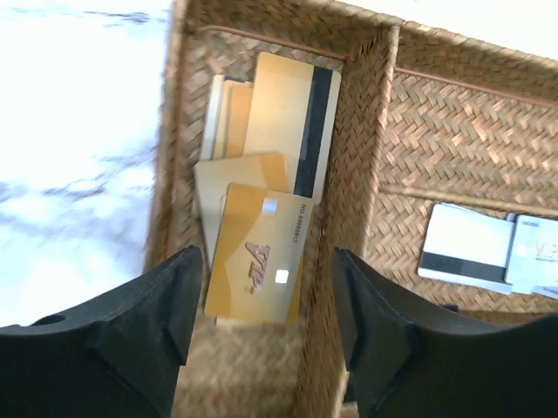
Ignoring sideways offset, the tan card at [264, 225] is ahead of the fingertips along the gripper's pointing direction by 47 mm.
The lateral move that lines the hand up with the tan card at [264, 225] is 4 mm left.
